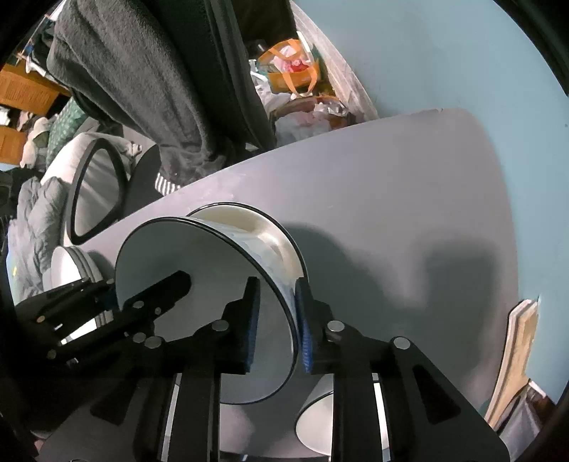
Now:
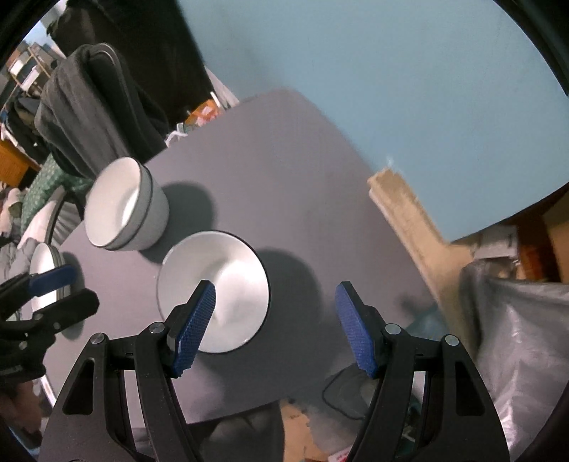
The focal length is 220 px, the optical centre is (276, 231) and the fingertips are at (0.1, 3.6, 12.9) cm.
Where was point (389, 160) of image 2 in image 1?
[539, 297]
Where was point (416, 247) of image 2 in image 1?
[507, 377]
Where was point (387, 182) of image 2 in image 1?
[529, 325]
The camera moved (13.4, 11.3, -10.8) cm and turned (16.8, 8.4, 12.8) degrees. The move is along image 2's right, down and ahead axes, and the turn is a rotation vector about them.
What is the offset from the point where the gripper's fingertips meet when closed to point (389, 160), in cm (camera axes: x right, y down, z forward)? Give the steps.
In image 1: (539, 297)
Lens distortion: too large to triangulate
Depth by eye ~ 21.1 cm
Right of the camera ~ 12.4 cm
Down from the camera ~ -7.9 cm
Offset = (right, down, depth) - fingertips = (12.4, -7.9, 21.1) - (0.1, 3.6, 12.9) = (12.3, -11.5, 8.2) cm
Is that point where the fingertips would close? no
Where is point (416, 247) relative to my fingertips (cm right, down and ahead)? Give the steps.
In image 1: (507, 377)
Lens distortion: too large to triangulate
Depth by eye ~ 19.3 cm
Right of the camera ~ 14.3 cm
Down from the camera ~ 1.6 cm
Offset = (right, down, depth) - fingertips = (14.3, 1.6, 19.3) - (0.1, 3.6, 12.9) = (14.2, -2.0, 6.4) cm
Is that point where the fingertips would close? no
